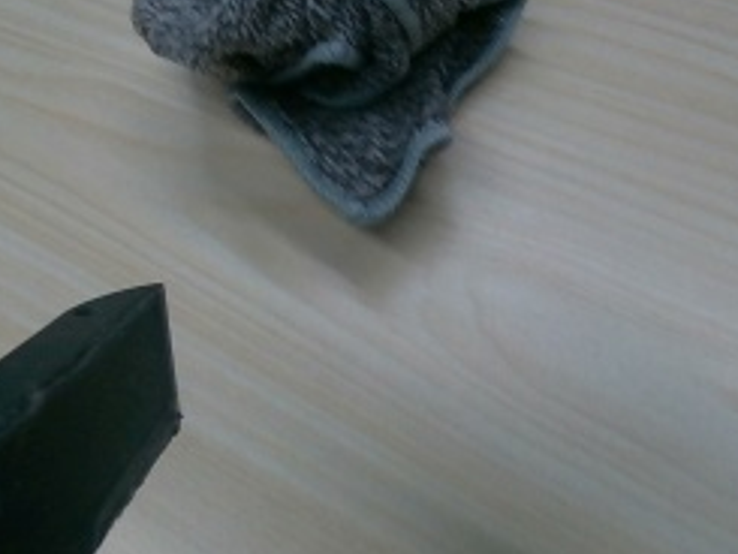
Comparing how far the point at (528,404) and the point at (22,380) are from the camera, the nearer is the point at (22,380).
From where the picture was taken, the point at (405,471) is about 155 mm away.
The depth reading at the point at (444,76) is 197 mm.
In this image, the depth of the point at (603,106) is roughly 197 mm.
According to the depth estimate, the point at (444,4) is 174 mm from the camera.
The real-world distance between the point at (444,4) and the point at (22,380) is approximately 146 mm.
